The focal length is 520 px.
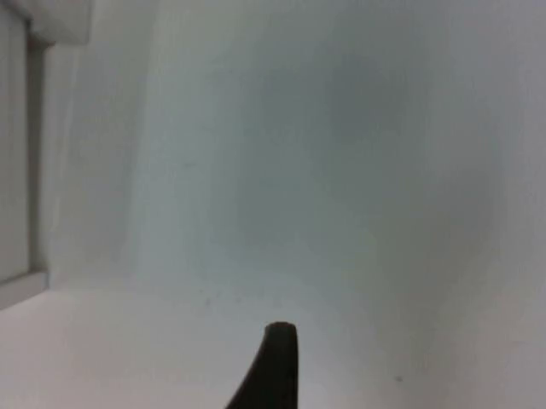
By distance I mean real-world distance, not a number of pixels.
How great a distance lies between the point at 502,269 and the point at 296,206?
11.3cm

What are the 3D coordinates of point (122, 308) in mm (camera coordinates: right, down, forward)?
(-83, 49, 289)

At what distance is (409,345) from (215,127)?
0.519ft

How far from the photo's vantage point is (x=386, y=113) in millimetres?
283

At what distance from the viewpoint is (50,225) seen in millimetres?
295

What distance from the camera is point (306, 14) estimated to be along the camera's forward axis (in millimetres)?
289

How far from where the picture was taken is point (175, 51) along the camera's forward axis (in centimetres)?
29.4

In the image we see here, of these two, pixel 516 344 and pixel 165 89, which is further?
pixel 165 89

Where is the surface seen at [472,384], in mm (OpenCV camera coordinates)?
(104, 86, 273)

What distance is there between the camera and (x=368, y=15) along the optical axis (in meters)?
0.286

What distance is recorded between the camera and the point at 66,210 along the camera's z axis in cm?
29.5

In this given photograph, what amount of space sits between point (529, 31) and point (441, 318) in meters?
0.160

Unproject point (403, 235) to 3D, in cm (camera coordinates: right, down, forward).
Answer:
(7.0, 0.9, 27.9)

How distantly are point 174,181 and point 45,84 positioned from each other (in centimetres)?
9.3

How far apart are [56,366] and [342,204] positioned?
0.181 metres

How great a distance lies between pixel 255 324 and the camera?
0.283 meters

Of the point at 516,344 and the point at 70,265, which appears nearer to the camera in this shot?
the point at 516,344

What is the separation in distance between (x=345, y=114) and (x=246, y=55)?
65 mm

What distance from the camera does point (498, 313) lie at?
10.77 inches

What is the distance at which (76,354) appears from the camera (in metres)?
0.290
